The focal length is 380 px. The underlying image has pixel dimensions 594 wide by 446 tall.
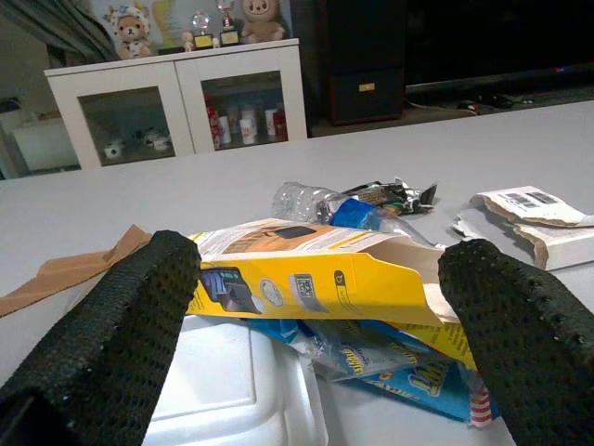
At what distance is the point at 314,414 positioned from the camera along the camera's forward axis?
157 millimetres

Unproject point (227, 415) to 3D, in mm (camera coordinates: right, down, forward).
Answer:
(-29, 82, 158)

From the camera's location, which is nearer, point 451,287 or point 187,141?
point 451,287

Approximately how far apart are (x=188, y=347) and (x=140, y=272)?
0.136 meters

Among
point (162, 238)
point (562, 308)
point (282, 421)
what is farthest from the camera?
point (282, 421)

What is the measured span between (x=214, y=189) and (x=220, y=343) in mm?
337

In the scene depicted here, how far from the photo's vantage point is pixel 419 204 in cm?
36.6

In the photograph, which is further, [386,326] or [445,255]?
[386,326]

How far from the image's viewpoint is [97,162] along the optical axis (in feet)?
3.788

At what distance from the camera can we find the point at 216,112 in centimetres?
115.7

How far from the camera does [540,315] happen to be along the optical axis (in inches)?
2.57

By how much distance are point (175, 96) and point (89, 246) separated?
2.668 ft

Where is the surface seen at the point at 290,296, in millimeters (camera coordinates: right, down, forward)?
(-3, 31, 154)

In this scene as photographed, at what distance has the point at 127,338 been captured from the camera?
6.5 cm

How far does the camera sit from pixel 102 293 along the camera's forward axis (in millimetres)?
69

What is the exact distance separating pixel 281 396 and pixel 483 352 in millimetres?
109

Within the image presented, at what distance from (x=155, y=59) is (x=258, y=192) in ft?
2.559

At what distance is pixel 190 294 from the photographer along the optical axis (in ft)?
0.318

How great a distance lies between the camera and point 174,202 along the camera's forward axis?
482mm

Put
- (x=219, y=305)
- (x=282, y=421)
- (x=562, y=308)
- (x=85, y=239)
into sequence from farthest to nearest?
(x=85, y=239) > (x=219, y=305) > (x=282, y=421) > (x=562, y=308)

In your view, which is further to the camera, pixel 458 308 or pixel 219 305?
pixel 219 305

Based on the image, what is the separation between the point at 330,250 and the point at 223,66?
105.5cm

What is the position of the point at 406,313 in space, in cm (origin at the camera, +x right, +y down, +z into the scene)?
(3.5, 3.0, 12.1)
